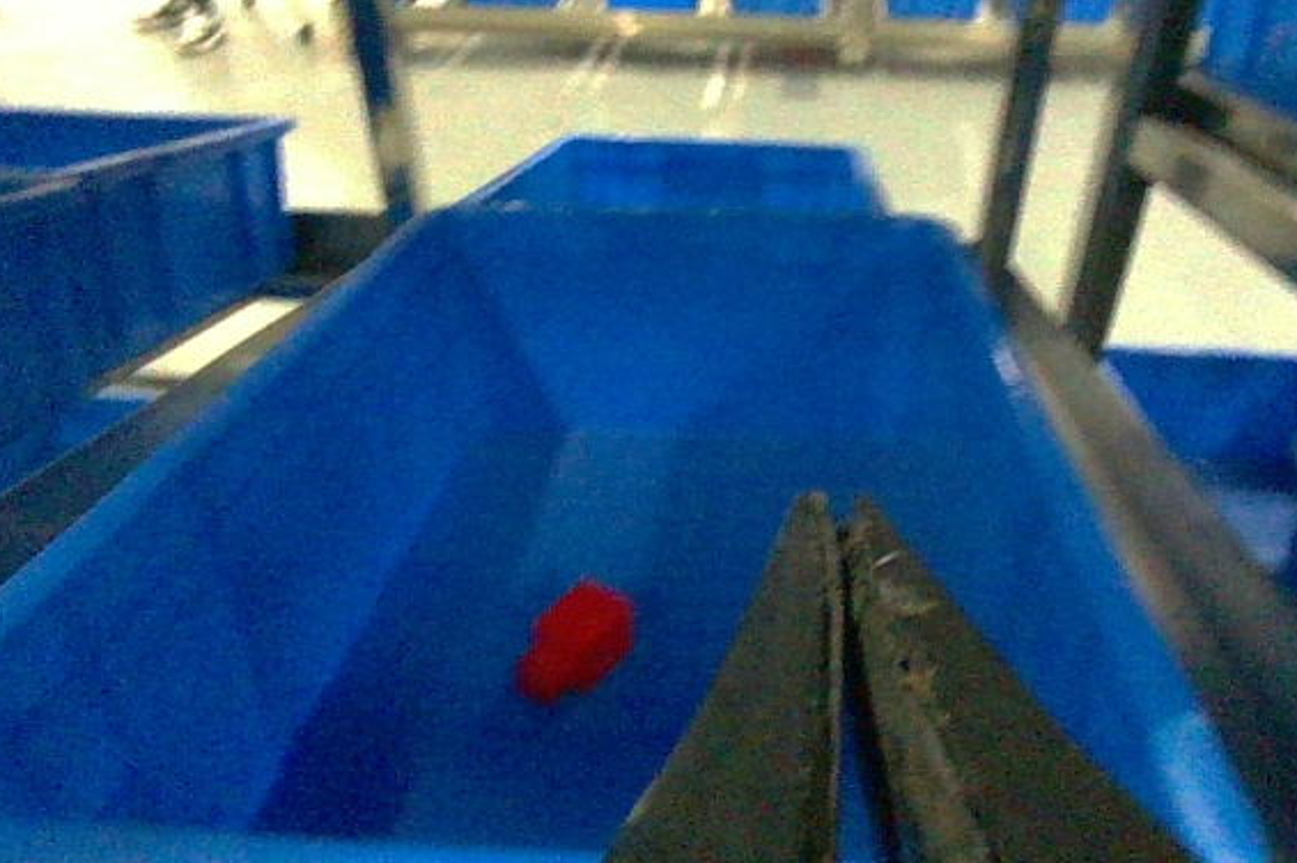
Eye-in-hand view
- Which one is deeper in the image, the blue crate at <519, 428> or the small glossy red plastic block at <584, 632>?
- the blue crate
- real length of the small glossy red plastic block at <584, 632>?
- 63 millimeters
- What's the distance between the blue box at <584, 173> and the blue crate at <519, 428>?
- 437 millimeters
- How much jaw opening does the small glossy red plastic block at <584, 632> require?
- 43 millimeters
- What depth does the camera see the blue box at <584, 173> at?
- 1000 millimeters
